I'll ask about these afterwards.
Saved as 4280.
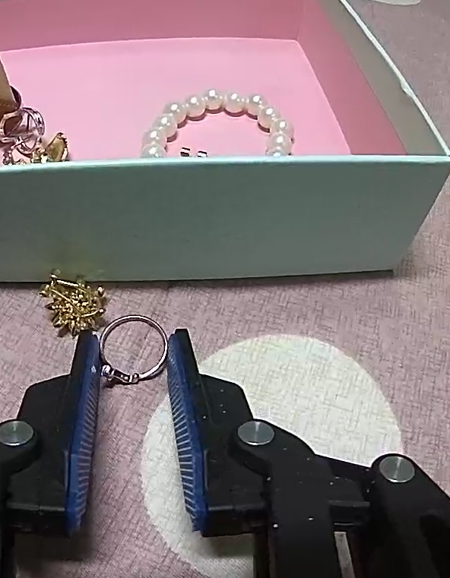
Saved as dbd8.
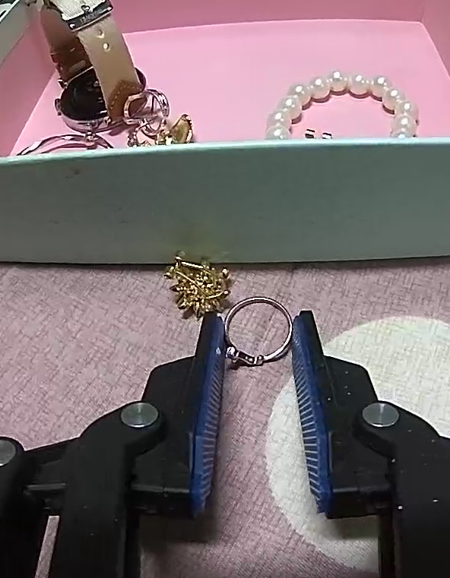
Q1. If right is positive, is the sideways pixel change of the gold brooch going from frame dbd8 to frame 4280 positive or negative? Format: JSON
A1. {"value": "negative"}

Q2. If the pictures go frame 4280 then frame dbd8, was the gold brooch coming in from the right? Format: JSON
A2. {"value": "no"}

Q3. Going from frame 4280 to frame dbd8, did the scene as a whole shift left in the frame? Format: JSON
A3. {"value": "no"}

